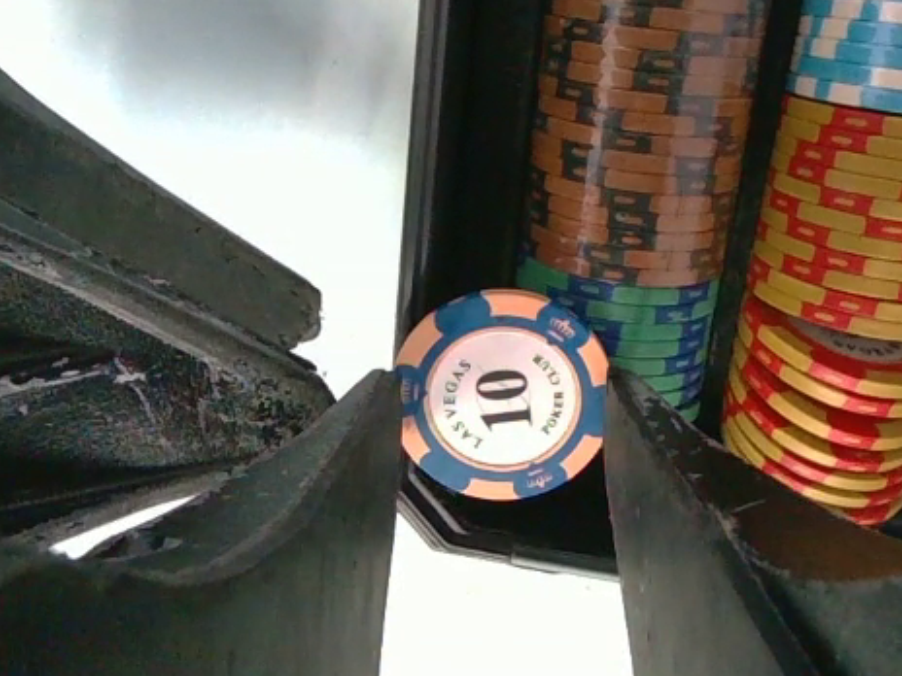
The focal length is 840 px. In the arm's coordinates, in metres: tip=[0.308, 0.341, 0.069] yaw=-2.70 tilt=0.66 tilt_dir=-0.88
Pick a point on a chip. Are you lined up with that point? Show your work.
Chip: pixel (500, 364)
Going straight down, the gripper lands at: (501, 387)
Offset right in the image ≈ 0.000 m
Offset up in the image ≈ 0.004 m
Image right, in the arm's axes = (cos(yaw), sin(yaw)) = (cos(-2.70), sin(-2.70)) = (-0.904, -0.427)
Image up, in the arm's axes = (-sin(yaw), cos(yaw)) = (0.427, -0.904)
Move = offset right * image right + offset up * image up = 0.000 * (-0.904, -0.427) + 0.004 * (0.427, -0.904) = (0.002, -0.004) m
New position = tip + move = (0.308, 0.341) + (0.002, -0.004) = (0.310, 0.337) m
Distance to move = sqrt(0.002^2 + (-0.004)^2) = 0.004 m
Lined up (within 0.02 m)? 0.004 < 0.02, so yes
